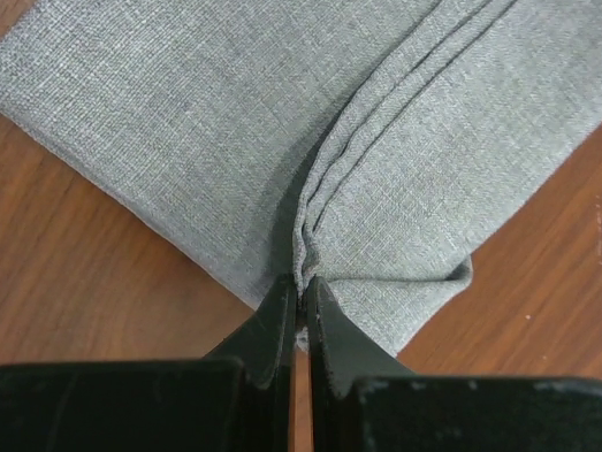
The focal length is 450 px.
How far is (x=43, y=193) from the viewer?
0.143 meters

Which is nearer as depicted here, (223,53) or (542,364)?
(223,53)

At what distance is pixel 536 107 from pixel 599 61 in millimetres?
31

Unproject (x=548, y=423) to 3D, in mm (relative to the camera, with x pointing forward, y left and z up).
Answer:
(31, -17, -14)

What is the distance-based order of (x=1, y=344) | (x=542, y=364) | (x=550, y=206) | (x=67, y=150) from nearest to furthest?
(x=67, y=150) → (x=1, y=344) → (x=550, y=206) → (x=542, y=364)

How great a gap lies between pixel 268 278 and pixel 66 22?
0.336 feet

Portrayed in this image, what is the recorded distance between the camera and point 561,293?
0.244 metres

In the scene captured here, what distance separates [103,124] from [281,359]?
0.310ft

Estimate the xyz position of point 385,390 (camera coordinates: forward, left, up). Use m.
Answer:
(0.033, -0.006, -0.012)

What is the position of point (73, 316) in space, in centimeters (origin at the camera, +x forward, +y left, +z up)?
(15.9, 8.0, -3.2)

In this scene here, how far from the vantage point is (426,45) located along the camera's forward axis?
159 millimetres

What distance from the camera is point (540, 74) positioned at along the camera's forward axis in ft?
0.563

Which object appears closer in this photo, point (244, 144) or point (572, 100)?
point (244, 144)

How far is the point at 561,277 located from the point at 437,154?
126 mm

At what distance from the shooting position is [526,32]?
167 mm

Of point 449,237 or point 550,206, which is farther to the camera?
point 550,206

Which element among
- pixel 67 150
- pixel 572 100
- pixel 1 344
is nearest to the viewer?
pixel 67 150

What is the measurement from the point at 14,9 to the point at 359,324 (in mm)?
149

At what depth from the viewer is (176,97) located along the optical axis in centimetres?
14.2

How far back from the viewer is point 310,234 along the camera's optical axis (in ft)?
0.531

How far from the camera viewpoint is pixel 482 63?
0.543ft

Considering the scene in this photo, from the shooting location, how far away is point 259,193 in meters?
0.159

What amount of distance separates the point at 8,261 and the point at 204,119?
0.078 metres
